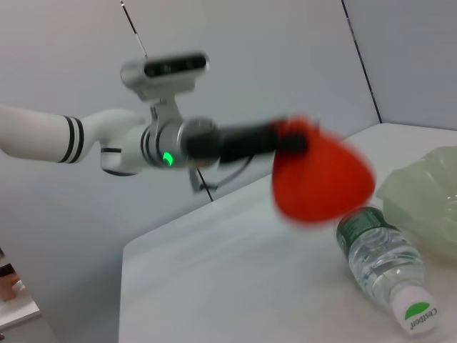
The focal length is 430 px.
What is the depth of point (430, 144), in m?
0.701
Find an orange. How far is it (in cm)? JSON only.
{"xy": [321, 179], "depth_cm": 37.5}
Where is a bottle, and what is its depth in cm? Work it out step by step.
Pixel: (382, 265)
Edge pixels: (361, 289), (419, 254)
Size in pixels = sqrt((419 - 361)**2 + (289 - 254)**2) = 68 px
Actual size ~ 5.8 cm
Depth = focal length * actual size / size in pixels = 430 * 5.8 / 68 = 36.7 cm
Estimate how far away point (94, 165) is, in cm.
80.0
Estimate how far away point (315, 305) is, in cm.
42.9
